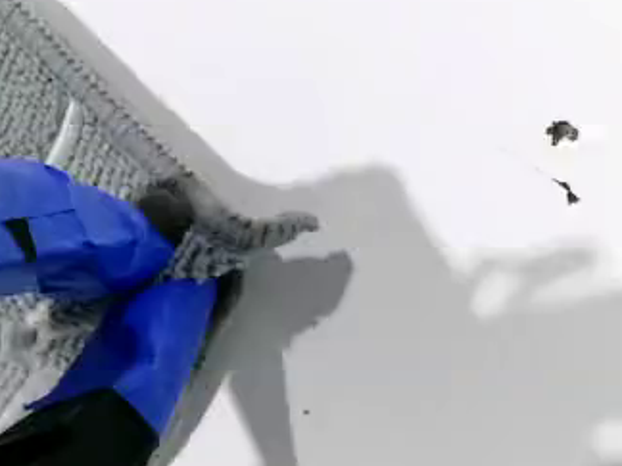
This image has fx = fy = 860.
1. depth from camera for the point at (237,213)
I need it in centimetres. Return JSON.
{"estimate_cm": 14.7}
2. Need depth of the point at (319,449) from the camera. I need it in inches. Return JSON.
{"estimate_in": 6.3}
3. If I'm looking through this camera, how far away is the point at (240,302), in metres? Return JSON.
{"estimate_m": 0.155}
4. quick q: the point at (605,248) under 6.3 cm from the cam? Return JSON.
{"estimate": false}
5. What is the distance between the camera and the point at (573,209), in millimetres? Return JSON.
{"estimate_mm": 128}
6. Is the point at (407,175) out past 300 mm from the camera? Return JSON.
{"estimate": false}
